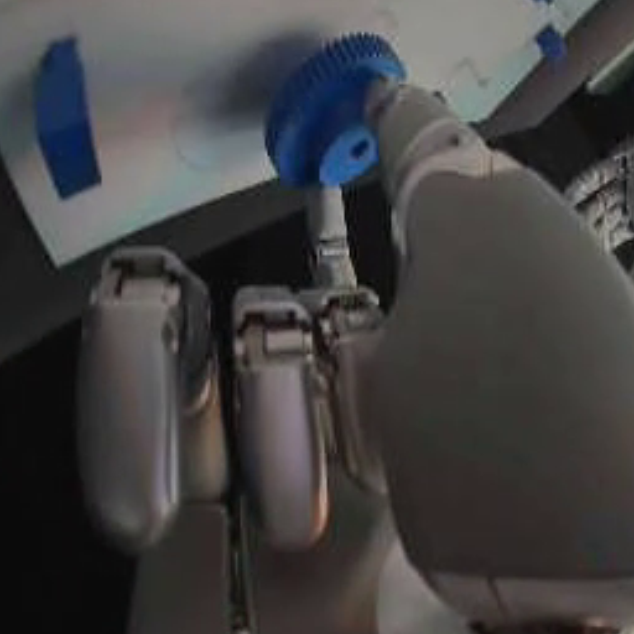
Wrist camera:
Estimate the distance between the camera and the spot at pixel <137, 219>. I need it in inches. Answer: About 5.9 inches from the camera.
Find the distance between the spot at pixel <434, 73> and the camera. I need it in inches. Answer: Close to 7.1 inches.
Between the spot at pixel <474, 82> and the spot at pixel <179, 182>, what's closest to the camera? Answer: Should be the spot at pixel <179, 182>.
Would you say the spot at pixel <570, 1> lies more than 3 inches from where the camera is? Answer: Yes.
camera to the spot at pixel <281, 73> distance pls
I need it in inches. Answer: Approximately 4.8 inches.
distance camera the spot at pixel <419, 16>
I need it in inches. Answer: Depth: 5.0 inches.
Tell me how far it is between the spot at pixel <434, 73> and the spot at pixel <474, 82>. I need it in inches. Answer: ~2.9 inches
